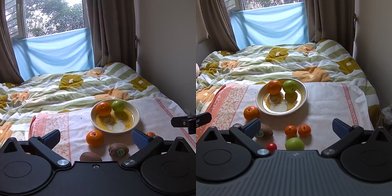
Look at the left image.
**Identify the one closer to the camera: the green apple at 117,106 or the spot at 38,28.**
green apple at 117,106

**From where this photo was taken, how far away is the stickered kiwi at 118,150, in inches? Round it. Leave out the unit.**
12

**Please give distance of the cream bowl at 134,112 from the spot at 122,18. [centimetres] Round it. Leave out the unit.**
135

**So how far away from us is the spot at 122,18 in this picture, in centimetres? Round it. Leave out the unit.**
119

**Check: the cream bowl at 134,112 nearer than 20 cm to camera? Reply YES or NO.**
NO

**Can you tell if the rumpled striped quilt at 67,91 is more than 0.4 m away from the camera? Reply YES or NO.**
YES

